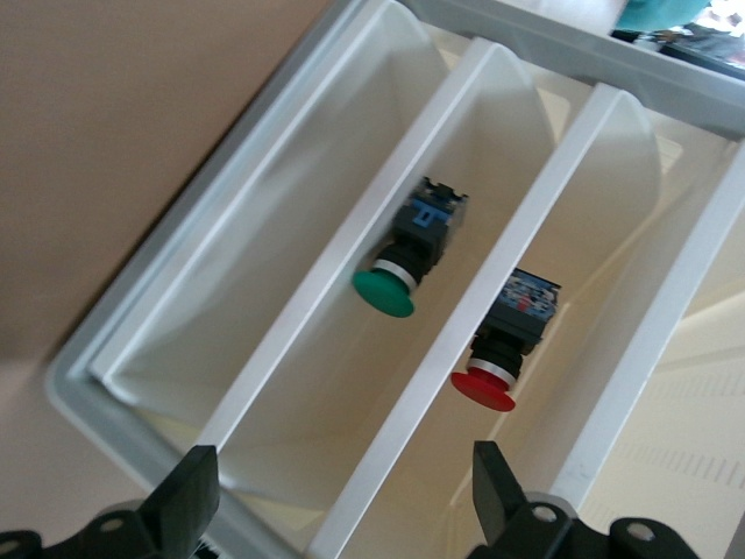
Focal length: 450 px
> I need the approach-axis distance from the fingertips to the green-capped button @ (408, 261). (Unit: centimetres)
9.0 cm.
> Would the tool's pointing direction hit within 4.6 cm of the green-capped button @ (408, 261)? (Y/N)
N.
> how far is the red-capped button @ (502, 346) in front of gripper along the direction its pointing
(Unit: centimetres)
9.1 cm.
> What's the planar correction from the current tool axis to the red-capped button @ (502, 346) in centimetres?
Right by 8.1 cm / up by 2.0 cm.
